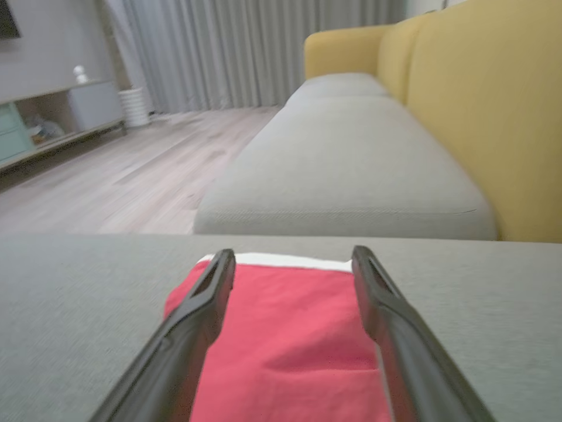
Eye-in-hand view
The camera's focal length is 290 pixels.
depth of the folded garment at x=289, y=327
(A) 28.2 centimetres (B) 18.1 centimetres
(B)
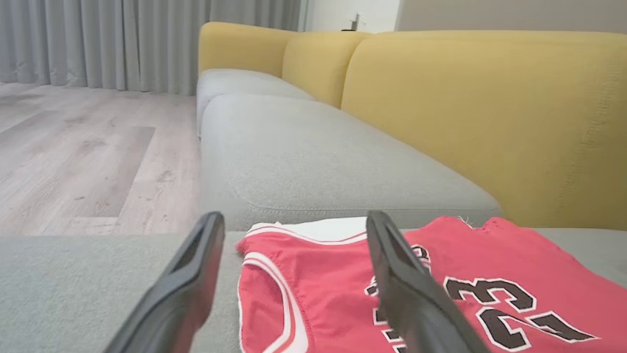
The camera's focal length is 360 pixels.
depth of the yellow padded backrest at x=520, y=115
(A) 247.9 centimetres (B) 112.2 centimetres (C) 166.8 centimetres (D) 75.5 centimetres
(D)
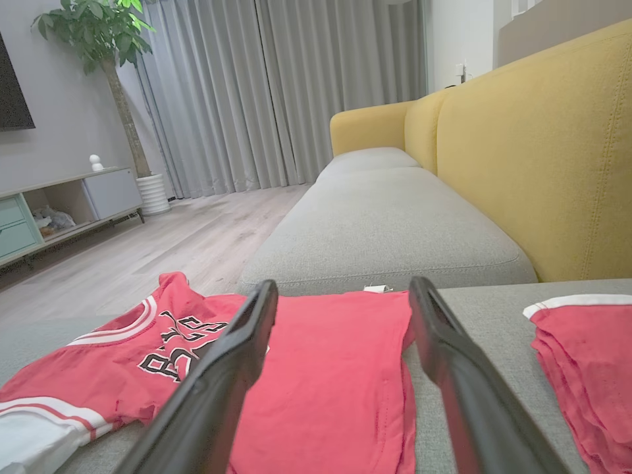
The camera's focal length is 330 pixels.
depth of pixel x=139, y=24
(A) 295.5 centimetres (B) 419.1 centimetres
(A)
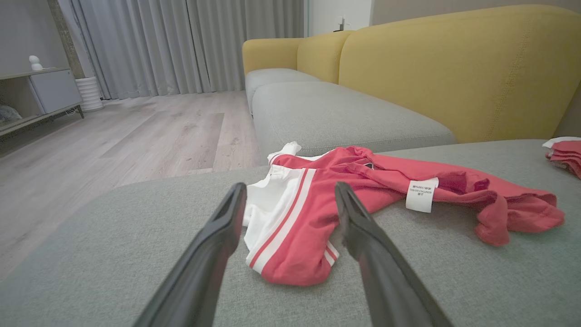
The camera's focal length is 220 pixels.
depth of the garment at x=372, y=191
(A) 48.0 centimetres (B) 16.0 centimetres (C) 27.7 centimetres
(C)
